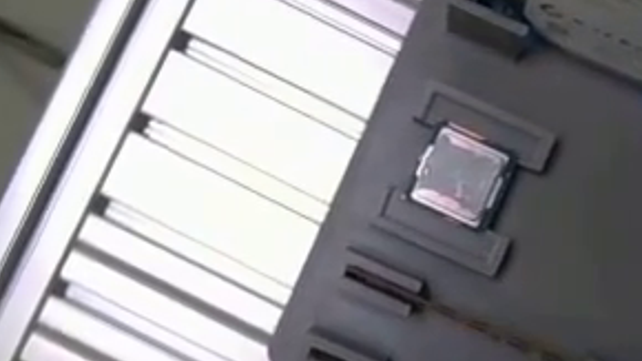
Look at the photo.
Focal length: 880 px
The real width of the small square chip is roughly 4 centimeters.
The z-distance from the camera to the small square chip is 36 centimeters.
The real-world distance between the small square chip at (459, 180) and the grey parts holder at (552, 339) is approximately 8 centimeters.
